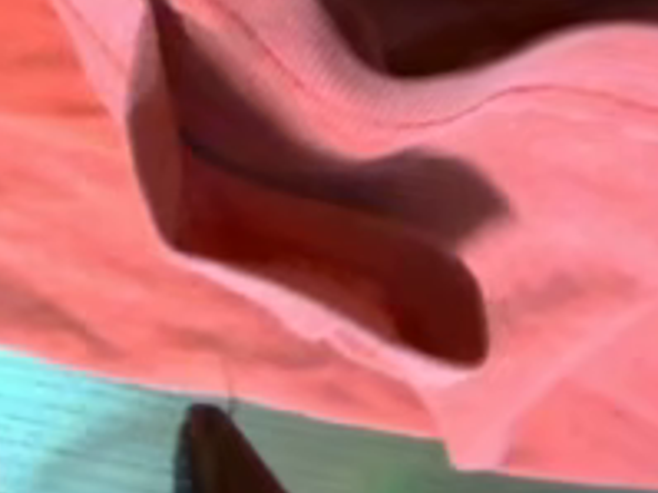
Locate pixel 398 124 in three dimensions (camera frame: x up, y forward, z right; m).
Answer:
(0.014, 0.128, 0.008)

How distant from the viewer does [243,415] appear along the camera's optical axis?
238 mm

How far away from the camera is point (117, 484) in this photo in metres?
0.256

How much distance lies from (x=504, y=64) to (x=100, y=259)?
9.4 centimetres

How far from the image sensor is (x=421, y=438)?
0.245 metres

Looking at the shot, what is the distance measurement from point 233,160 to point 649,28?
0.052m

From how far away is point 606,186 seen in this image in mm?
146

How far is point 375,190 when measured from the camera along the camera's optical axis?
0.149 meters

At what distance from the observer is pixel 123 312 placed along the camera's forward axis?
0.200 m

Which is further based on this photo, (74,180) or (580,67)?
(74,180)

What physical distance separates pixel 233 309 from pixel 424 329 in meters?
0.058

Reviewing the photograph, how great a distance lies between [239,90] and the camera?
133 mm

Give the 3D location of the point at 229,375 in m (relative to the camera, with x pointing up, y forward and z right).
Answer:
(-0.025, 0.212, -0.020)

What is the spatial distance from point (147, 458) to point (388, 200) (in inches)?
4.88

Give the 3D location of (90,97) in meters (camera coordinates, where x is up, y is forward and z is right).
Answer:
(0.022, 0.155, -0.035)

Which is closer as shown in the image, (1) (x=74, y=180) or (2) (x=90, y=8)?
(2) (x=90, y=8)

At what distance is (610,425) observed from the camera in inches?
8.04

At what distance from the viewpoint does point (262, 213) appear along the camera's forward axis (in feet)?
0.477

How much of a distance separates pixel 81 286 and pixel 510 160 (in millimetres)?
88
